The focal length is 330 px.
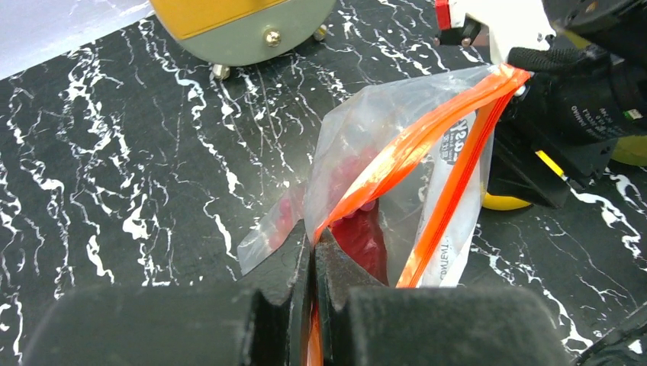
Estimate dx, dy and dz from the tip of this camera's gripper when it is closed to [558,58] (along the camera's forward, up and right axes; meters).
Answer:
(0.044, 0.094, 0.144)

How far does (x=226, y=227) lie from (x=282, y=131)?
141 millimetres

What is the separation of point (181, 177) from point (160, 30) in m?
0.277

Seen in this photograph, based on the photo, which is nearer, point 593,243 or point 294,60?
point 593,243

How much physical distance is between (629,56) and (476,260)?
248 mm

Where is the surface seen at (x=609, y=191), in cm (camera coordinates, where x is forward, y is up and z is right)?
(36.7, -0.6, 32.8)

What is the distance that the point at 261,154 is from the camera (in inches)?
16.44

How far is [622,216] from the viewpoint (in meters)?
0.355

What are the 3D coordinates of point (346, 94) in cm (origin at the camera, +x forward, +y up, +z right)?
(44.7, 12.3, 3.9)

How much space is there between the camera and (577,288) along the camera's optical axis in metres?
0.328

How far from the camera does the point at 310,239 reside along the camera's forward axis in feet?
0.388

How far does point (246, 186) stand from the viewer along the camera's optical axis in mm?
400

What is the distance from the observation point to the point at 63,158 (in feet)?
1.429

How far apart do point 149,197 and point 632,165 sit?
0.573 m

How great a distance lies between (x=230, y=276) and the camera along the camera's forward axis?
357 mm

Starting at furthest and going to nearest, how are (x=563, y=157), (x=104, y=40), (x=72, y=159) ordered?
(x=104, y=40)
(x=72, y=159)
(x=563, y=157)

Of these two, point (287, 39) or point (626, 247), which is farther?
point (287, 39)

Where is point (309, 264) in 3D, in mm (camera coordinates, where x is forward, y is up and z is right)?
(109, -26, -3)

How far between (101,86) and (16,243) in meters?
0.240

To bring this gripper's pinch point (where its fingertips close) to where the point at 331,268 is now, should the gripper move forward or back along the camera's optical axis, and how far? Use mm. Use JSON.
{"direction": "back", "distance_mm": 59}

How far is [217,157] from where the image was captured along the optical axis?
42.0cm

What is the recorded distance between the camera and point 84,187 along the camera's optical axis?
0.415 meters

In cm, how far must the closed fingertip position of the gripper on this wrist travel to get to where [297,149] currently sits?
27.8

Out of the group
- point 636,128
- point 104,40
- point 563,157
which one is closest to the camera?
point 636,128

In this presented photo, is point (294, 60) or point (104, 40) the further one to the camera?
point (104, 40)

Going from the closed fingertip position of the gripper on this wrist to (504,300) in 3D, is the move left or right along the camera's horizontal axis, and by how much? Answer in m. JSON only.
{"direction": "right", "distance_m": 0.021}

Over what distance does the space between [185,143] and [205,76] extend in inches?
4.48
